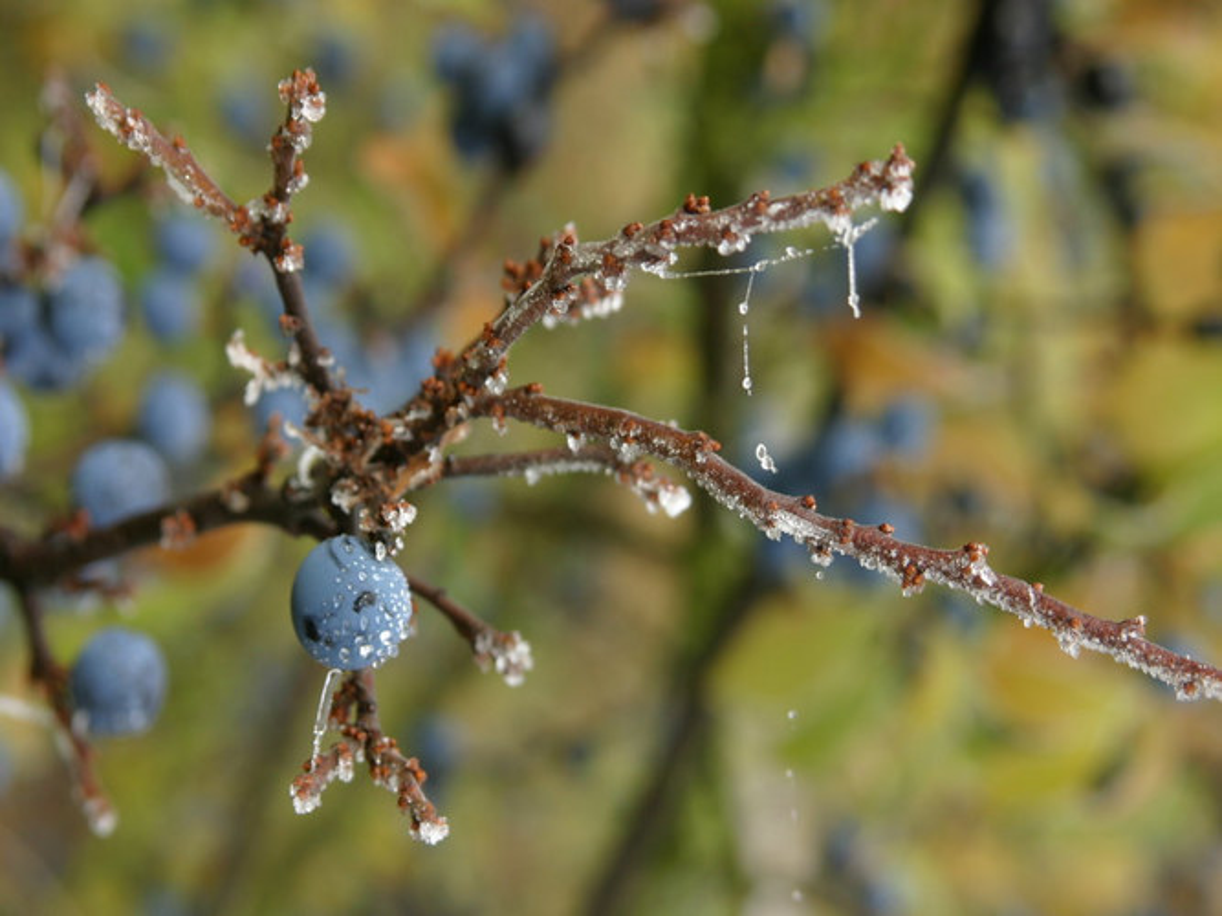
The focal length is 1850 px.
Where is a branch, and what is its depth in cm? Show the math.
Location: (638, 248)
Edges: (403, 413), (902, 149)
Size in the image = √((902 - 403)² + (413 - 149)²) = 565 px
Actual size ≈ 5.3 cm
Depth = focal length × actual size / size in the image = 1850 × 5.3 / 565 = 17.4 cm
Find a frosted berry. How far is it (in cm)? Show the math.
Location: (350, 605)
Edges: (328, 539), (370, 664)
Size in the image = √((370 - 328)² + (664 - 539)²) = 132 px
Actual size ≈ 1.3 cm
Depth = focal length × actual size / size in the image = 1850 × 1.3 / 132 = 18.2 cm
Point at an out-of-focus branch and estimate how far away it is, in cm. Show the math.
Location: (65, 719)
Edges: (21, 588), (105, 834)
Size in the image = √((105 - 21)² + (834 - 588)²) = 260 px
Actual size ≈ 3.3 cm
Depth = focal length × actual size / size in the image = 1850 × 3.3 / 260 = 23.5 cm
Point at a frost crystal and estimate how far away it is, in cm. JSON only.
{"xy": [849, 244], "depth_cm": 17.6}
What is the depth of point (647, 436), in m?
0.174
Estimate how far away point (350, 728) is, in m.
0.184
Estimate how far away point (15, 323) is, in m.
0.282
